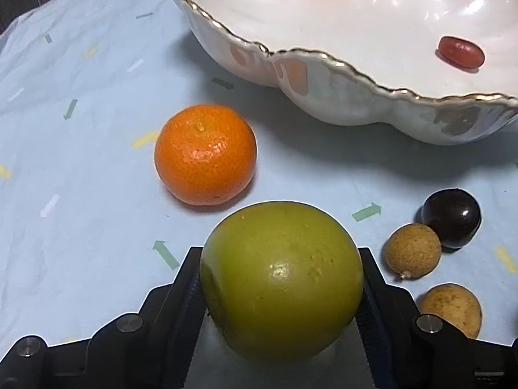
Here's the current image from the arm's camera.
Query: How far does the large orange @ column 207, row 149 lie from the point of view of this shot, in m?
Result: 0.137 m or so.
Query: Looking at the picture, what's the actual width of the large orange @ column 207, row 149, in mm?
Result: Best guess: 42 mm.
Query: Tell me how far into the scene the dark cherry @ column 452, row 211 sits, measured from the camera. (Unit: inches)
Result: Maybe 5.1 in.
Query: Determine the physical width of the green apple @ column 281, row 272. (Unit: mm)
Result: About 42 mm.
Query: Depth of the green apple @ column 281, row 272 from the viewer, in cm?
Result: Close to 7.9 cm.
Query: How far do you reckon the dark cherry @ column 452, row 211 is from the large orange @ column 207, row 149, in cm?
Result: My estimate is 10.1 cm.
